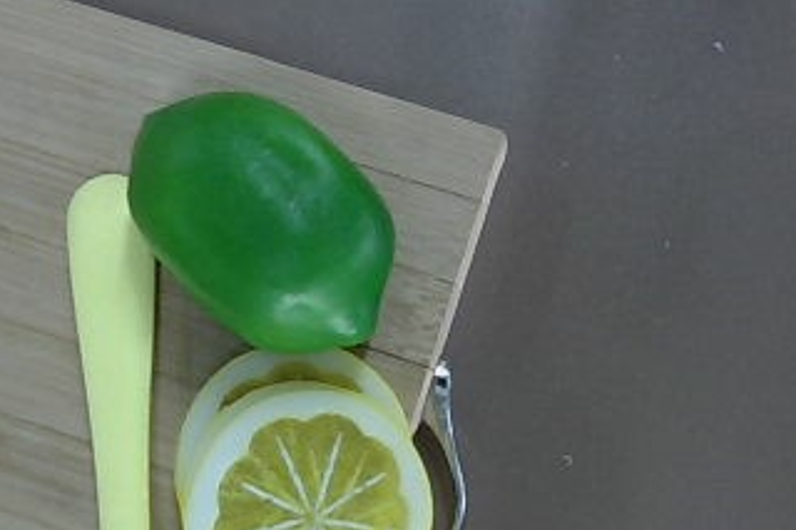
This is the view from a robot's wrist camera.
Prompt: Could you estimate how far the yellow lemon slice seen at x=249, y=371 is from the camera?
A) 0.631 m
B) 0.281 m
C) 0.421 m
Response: B) 0.281 m

